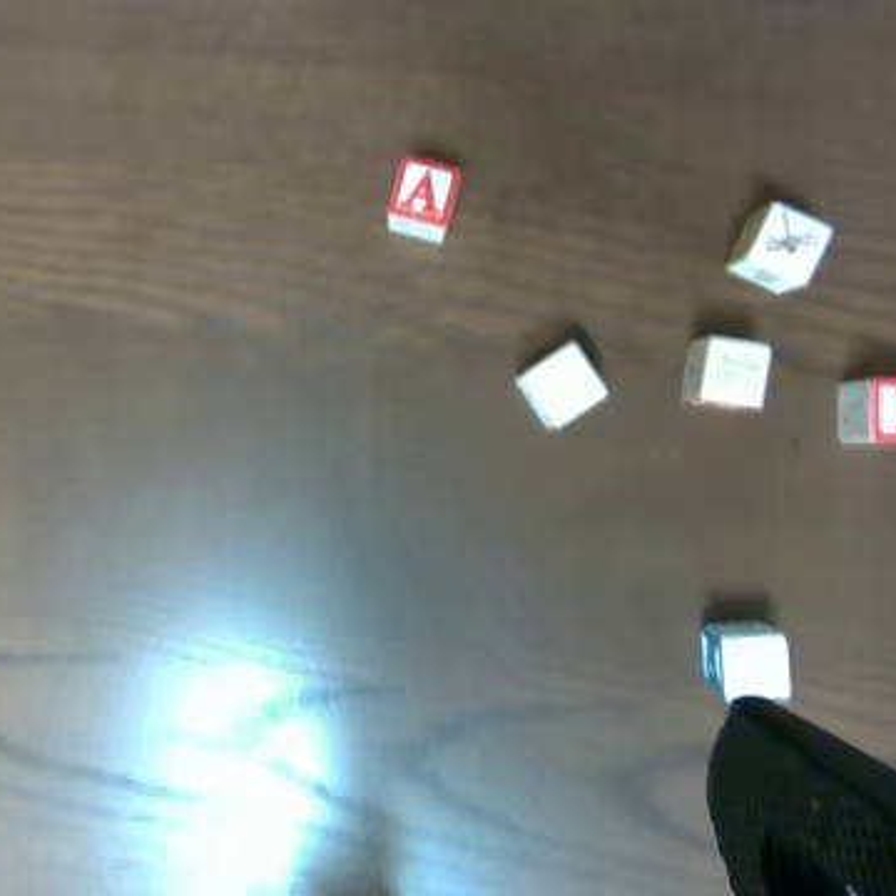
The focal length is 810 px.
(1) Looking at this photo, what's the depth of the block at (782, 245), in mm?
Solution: Roughly 380 mm.
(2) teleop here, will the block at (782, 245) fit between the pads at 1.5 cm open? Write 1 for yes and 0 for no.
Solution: 0
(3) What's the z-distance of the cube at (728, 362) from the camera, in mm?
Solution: Roughly 382 mm.
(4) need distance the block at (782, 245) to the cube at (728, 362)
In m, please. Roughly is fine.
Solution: Roughly 0.06 m.
